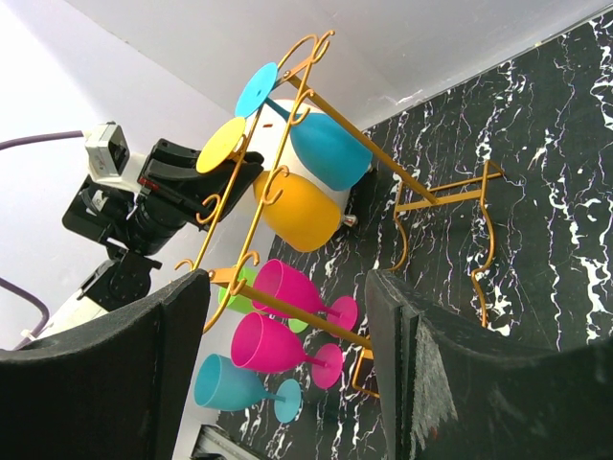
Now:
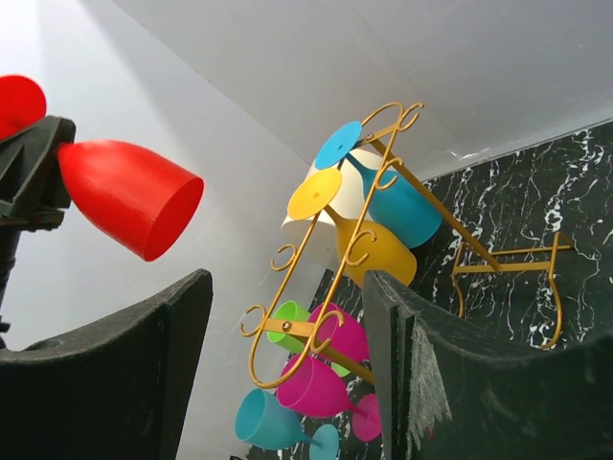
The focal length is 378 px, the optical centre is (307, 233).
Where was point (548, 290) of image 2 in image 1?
[481, 220]
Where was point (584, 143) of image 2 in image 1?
[508, 74]
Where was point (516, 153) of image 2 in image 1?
[448, 92]
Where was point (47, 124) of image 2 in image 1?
out of view
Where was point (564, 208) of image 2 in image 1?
[493, 140]
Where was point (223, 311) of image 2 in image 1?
hidden
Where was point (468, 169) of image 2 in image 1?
[404, 113]
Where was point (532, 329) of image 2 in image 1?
[468, 259]
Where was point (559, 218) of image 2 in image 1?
[489, 150]
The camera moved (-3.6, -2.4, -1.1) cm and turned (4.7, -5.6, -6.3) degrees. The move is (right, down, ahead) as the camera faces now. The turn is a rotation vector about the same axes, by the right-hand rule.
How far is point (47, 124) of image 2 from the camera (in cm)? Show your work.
Match in image 1: out of view, so can't triangulate
Depth ≈ 29.9 cm
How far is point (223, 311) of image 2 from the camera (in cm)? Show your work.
Match in image 1: hidden, so can't triangulate
Depth ≈ 87.3 cm
